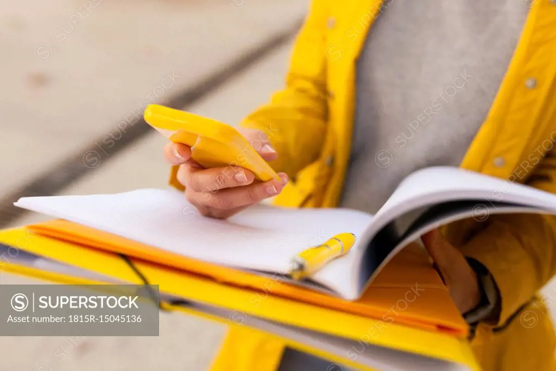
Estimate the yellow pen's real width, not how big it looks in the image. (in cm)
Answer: 1.4cm
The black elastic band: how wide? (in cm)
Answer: 0.5cm
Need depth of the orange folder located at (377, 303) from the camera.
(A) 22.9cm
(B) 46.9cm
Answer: (B) 46.9cm
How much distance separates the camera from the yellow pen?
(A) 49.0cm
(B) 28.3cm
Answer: (A) 49.0cm
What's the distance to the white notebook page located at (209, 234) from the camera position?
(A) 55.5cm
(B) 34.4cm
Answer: (A) 55.5cm
